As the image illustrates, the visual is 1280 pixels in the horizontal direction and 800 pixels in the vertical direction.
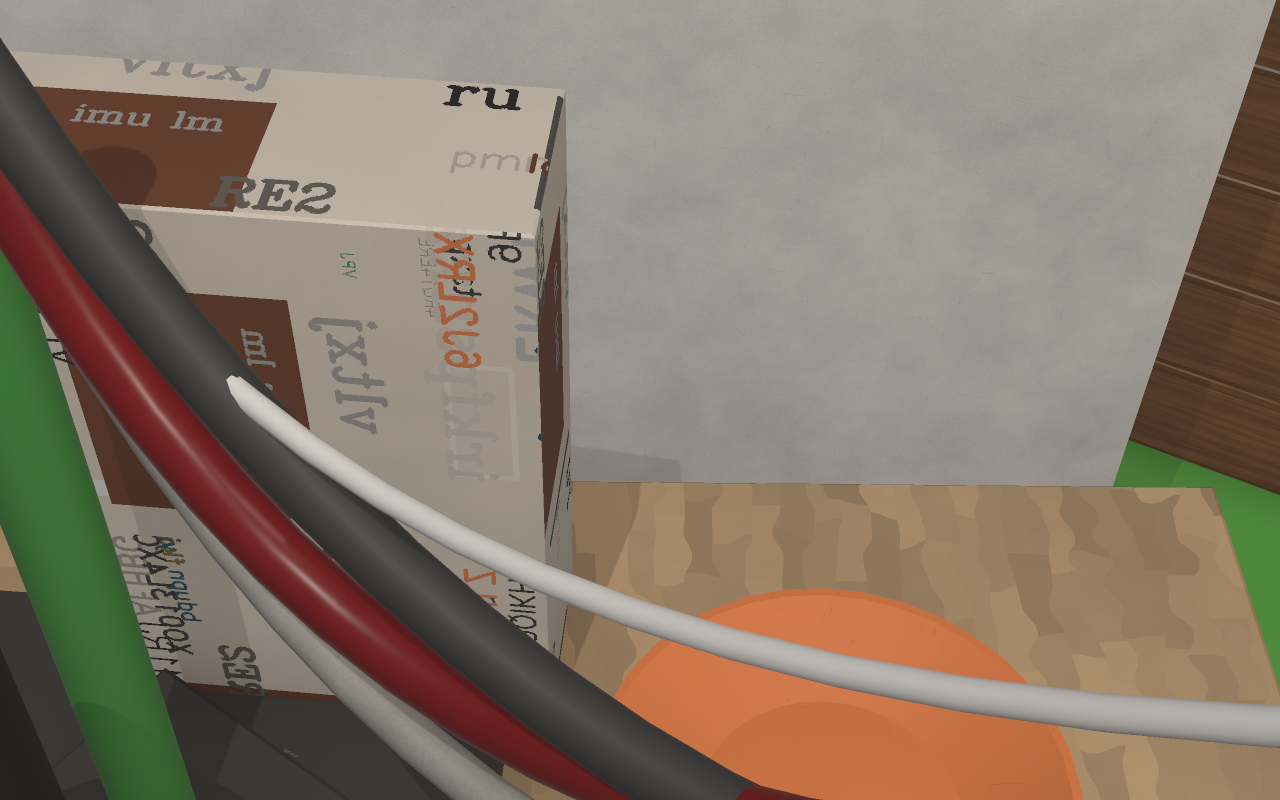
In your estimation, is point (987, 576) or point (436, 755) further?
point (987, 576)

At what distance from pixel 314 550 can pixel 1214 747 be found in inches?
13.91

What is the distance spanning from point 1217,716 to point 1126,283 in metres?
0.543

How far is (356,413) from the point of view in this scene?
1.516 ft

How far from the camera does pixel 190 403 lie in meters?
0.309

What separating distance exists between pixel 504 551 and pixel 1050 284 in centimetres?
48.3

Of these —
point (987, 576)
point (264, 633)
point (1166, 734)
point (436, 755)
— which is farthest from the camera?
point (987, 576)

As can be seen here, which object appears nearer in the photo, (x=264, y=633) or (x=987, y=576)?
(x=264, y=633)

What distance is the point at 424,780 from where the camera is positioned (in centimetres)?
54.7

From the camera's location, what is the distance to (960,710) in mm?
228

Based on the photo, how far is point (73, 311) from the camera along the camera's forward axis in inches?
12.73

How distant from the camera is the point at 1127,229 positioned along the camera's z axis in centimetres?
69.5

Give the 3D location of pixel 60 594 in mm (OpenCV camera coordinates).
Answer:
(-144, 48, 415)

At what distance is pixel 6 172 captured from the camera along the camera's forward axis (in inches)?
11.76

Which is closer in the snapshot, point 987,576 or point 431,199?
point 431,199

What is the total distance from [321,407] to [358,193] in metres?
0.070

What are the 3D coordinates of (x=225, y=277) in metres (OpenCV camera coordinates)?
(-0.107, -0.032, 0.430)

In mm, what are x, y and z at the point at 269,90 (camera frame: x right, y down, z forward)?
(-100, -84, 451)

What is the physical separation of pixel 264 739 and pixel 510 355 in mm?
180

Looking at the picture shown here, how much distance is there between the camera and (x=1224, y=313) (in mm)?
1503

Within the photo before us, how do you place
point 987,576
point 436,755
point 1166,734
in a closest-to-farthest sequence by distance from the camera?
1. point 1166,734
2. point 436,755
3. point 987,576

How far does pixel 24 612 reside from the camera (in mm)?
591

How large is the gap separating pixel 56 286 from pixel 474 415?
155 mm
